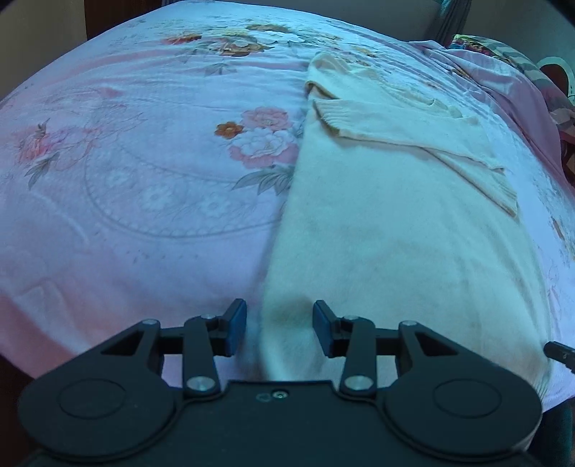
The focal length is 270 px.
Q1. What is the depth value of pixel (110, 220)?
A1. Around 0.177 metres

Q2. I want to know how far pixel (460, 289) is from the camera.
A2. Around 0.198 metres

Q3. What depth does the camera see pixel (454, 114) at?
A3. Around 0.431 metres

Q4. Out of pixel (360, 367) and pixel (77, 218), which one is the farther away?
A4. Pixel (77, 218)

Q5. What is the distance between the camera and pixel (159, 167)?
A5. Around 0.215 metres

